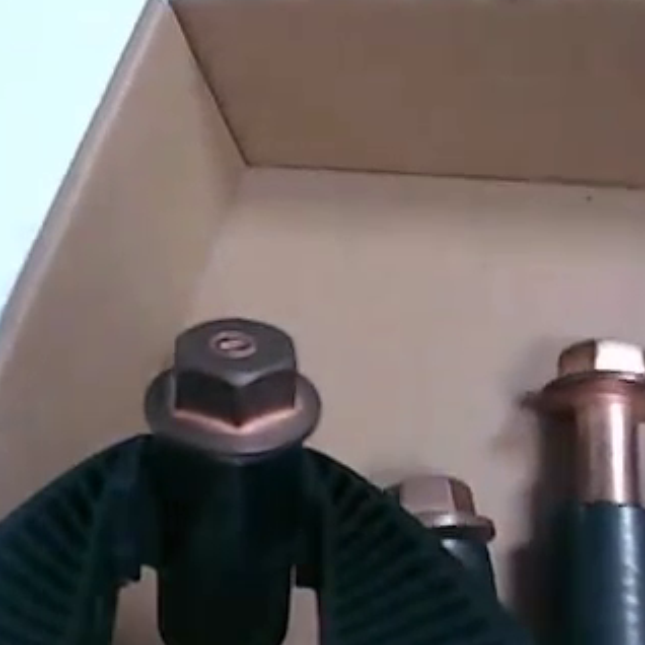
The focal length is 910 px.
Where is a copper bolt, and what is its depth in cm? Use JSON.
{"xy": [605, 386], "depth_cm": 15.1}
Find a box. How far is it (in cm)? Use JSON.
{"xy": [451, 179], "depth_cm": 19.9}
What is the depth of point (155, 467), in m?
0.120
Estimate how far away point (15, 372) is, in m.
0.144
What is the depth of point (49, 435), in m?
0.153
